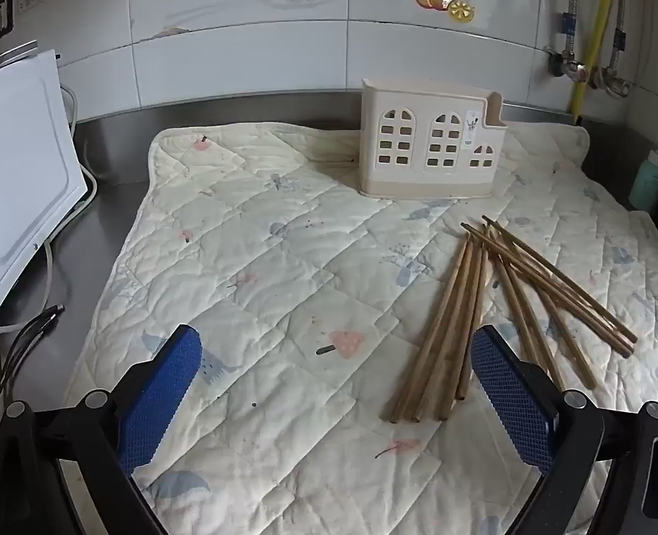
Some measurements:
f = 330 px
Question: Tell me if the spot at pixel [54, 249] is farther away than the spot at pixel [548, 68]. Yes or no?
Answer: No

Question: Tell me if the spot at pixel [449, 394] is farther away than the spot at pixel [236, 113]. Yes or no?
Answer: No

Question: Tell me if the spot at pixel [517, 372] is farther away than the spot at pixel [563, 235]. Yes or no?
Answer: No

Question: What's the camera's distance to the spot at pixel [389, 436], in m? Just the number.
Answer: 0.198

